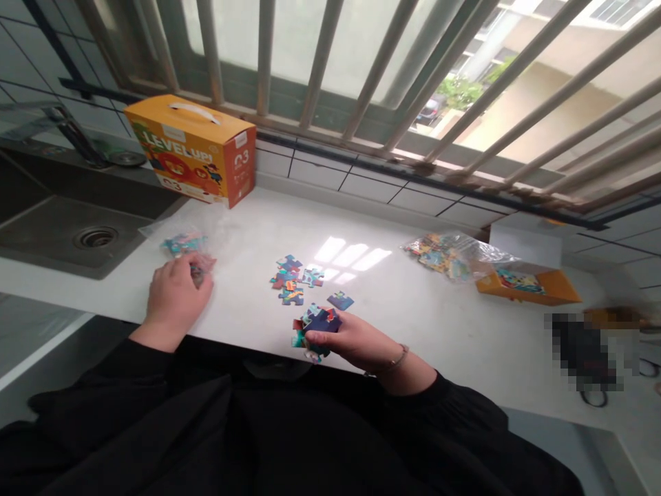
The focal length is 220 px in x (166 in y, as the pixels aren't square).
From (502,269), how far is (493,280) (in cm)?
7.9

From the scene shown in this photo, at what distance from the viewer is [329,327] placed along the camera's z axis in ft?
1.07

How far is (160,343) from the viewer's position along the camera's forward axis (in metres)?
0.27

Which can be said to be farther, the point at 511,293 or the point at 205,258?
the point at 511,293

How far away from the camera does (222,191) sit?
476mm

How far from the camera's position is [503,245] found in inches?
24.90

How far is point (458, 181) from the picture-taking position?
55.4 centimetres

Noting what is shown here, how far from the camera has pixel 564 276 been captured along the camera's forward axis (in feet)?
2.14

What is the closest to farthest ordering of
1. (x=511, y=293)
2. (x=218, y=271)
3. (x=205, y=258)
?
1. (x=205, y=258)
2. (x=218, y=271)
3. (x=511, y=293)

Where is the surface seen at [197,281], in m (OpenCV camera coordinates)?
(-0.255, 0.086, 0.395)

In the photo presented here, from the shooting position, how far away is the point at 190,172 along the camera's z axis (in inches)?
17.32

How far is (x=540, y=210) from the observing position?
0.62 meters

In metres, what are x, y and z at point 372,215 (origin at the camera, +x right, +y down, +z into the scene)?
(0.121, -0.129, 0.673)

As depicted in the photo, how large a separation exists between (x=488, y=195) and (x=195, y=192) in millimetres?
710

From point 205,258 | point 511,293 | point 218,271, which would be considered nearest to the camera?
point 205,258

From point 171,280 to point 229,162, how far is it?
0.31 metres

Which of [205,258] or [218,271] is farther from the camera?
[218,271]

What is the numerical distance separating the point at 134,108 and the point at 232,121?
0.17 m

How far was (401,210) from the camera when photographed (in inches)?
26.17

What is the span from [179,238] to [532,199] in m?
0.81

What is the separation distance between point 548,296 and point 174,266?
855mm

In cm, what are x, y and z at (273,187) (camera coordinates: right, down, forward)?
(-16.5, -23.0, 61.5)
